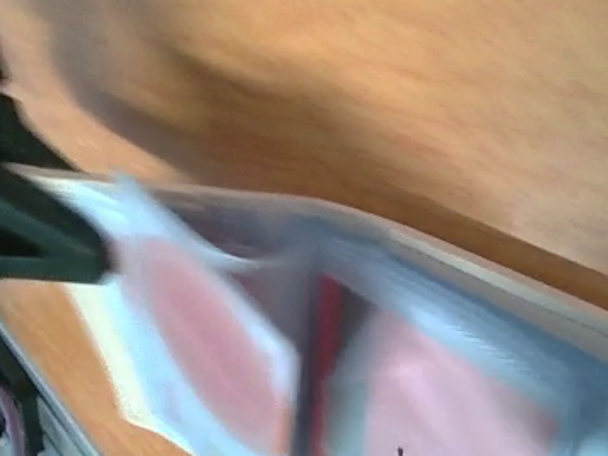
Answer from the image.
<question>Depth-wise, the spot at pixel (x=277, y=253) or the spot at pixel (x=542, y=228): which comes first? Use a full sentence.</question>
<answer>In the comparison between the spot at pixel (x=277, y=253) and the spot at pixel (x=542, y=228), the closer to the camera is the spot at pixel (x=542, y=228).</answer>
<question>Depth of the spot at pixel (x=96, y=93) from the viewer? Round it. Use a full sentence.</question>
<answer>The picture puts the spot at pixel (x=96, y=93) at a depth of 0.23 metres.</answer>
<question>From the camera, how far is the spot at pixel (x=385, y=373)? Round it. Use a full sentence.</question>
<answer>The camera is separated from the spot at pixel (x=385, y=373) by 0.13 metres.</answer>
